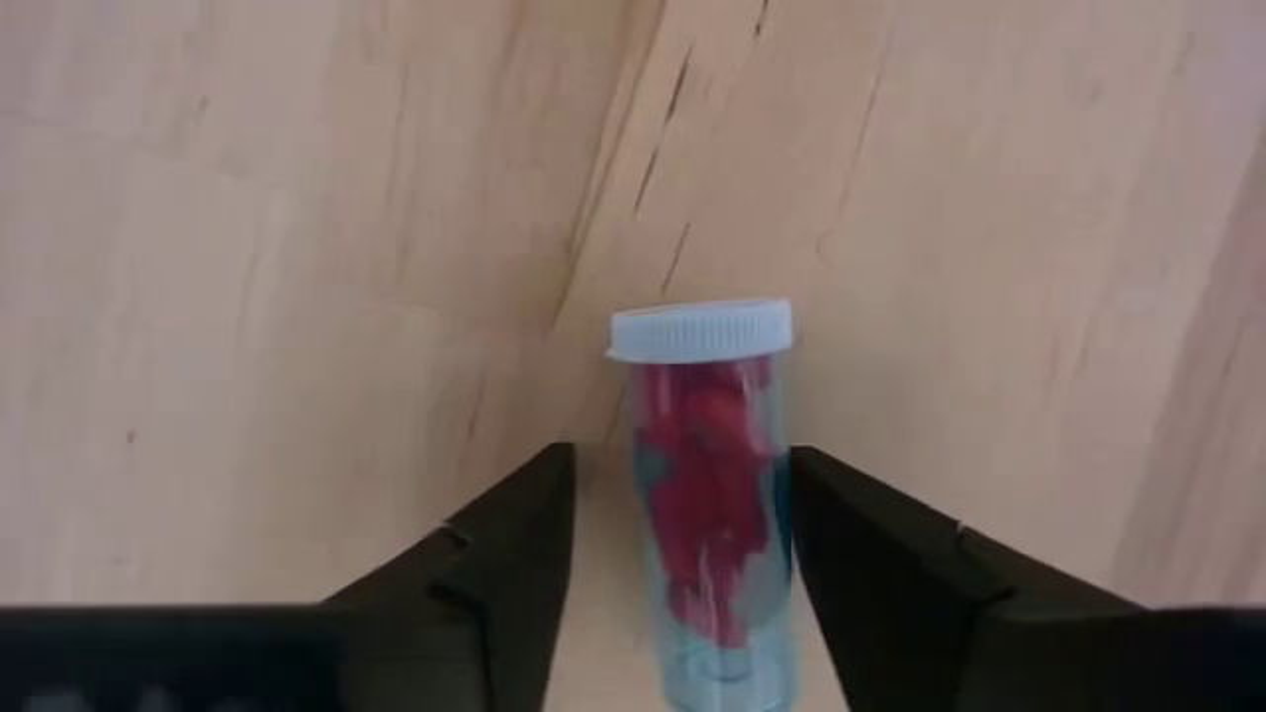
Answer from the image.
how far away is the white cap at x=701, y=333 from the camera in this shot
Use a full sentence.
Looking through the camera, the white cap at x=701, y=333 is about 0.081m away.
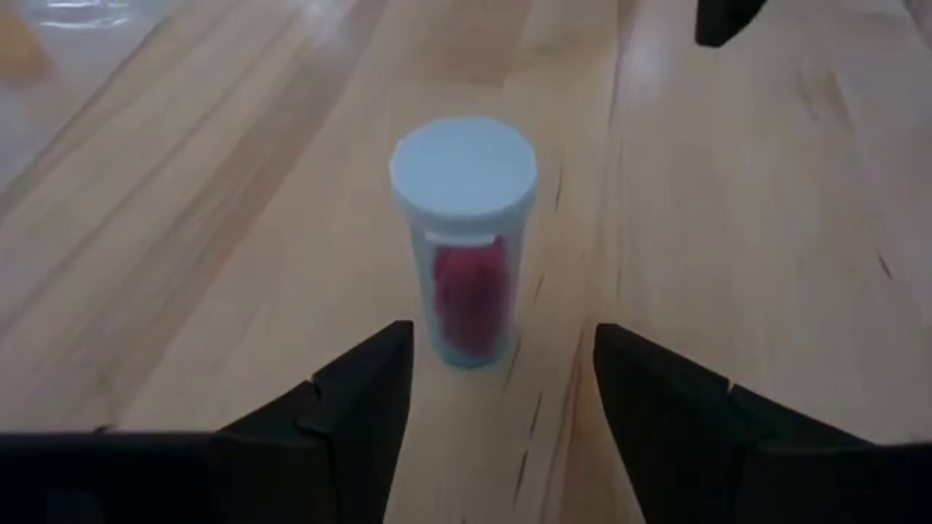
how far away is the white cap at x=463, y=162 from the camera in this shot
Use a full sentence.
Looking through the camera, the white cap at x=463, y=162 is about 0.091m away.
